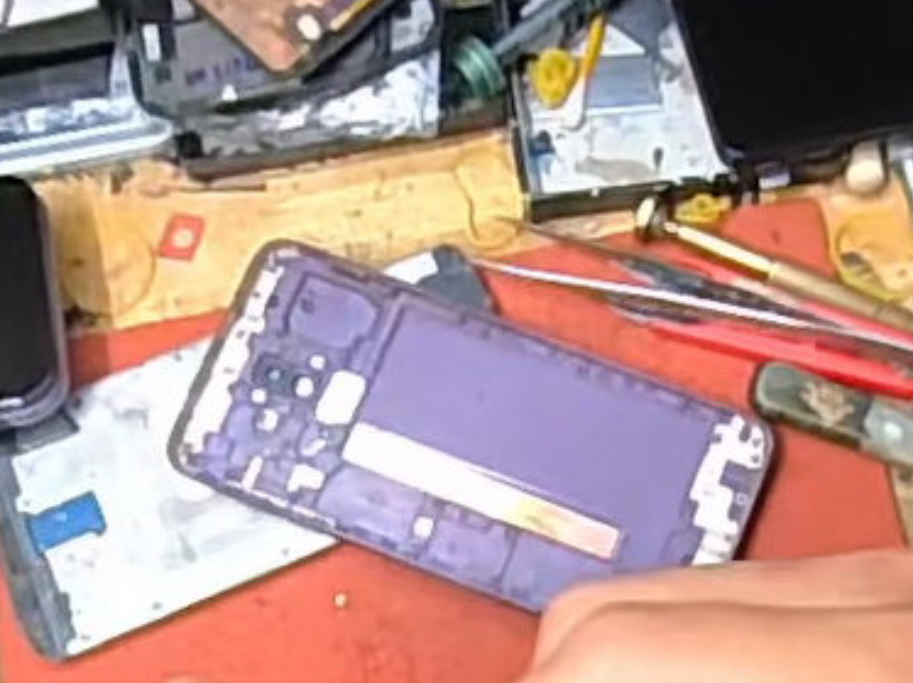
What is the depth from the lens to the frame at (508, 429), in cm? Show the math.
Opposite edges: (211, 348), (740, 553)
True size parallel to the image plane ≈ 16.2 cm
Apparent size = √((740 − 211)² + (553 − 348)²) = 567 px
Focal length ≈ 1440 px
Depth = focal length × true size ÷ apparent size = 1440 × 16.2 ÷ 567 = 41.1 cm
